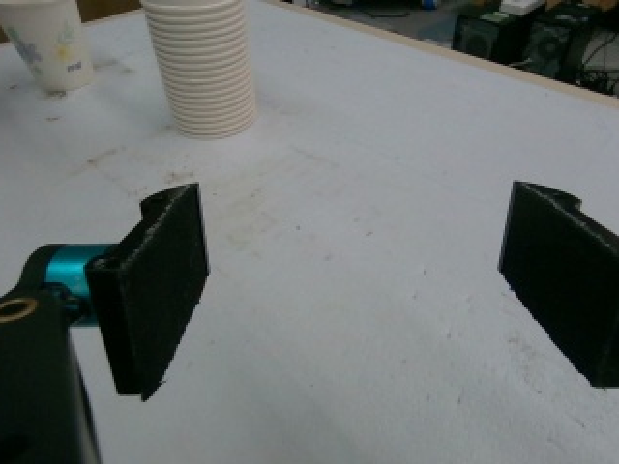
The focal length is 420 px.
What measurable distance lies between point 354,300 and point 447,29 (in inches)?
105.36

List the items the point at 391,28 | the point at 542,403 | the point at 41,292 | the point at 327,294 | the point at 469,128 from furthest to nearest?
the point at 391,28 → the point at 469,128 → the point at 327,294 → the point at 542,403 → the point at 41,292

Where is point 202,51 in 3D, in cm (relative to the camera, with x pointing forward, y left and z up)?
(30.4, 7.7, 13.0)

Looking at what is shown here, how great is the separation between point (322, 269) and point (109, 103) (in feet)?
0.951

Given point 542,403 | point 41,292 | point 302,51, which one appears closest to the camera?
point 41,292

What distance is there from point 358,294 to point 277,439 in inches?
3.32

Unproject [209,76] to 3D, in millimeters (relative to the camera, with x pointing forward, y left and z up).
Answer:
(316, 74, 117)

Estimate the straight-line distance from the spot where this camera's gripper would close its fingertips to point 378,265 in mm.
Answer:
132

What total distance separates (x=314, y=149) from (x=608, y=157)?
0.738ft

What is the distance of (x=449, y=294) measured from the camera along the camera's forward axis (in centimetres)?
22.4

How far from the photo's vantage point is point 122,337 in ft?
0.242

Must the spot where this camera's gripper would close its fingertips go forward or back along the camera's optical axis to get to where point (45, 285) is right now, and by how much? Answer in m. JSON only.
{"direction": "back", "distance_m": 0.032}

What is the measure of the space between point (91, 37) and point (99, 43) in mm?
26

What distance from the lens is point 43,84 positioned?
1.365 ft

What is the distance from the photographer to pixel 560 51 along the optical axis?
1.466 m

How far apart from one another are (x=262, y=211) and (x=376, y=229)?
0.248 feet

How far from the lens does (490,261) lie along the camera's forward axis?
24.0cm

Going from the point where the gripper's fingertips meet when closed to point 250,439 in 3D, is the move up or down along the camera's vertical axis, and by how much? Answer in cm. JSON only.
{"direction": "down", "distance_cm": 7.8}

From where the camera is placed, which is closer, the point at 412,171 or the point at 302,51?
the point at 412,171

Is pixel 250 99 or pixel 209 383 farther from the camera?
pixel 250 99

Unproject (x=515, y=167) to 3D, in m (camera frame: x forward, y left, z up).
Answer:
(0.306, -0.153, 0.048)

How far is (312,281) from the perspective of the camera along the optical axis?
0.234 m

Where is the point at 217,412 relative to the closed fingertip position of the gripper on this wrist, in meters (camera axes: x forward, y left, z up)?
(0.070, 0.052, -0.070)

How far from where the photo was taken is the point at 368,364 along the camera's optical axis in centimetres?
19.6

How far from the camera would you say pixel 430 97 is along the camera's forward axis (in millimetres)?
390

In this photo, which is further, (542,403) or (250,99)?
(250,99)

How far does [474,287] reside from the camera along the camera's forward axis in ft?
0.745
